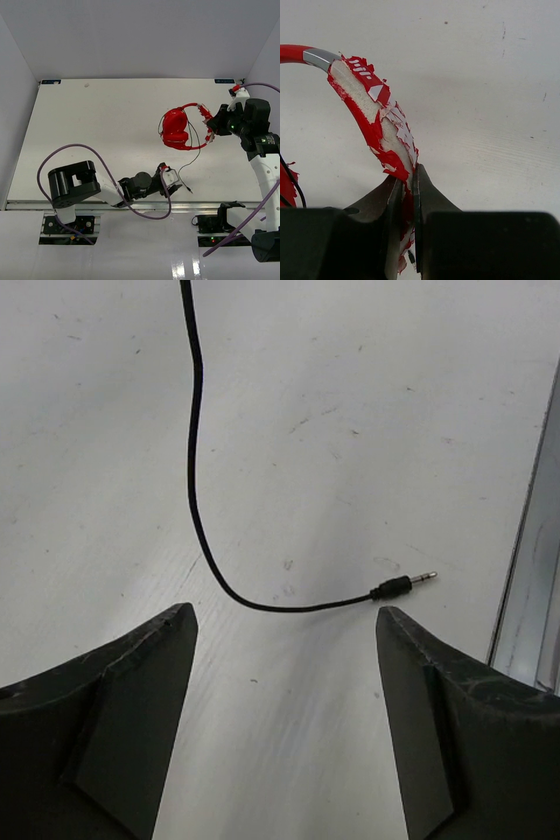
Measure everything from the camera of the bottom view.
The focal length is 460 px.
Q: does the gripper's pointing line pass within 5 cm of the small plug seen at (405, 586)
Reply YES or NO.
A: NO
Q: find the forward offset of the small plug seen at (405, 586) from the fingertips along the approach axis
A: around 5.3 cm
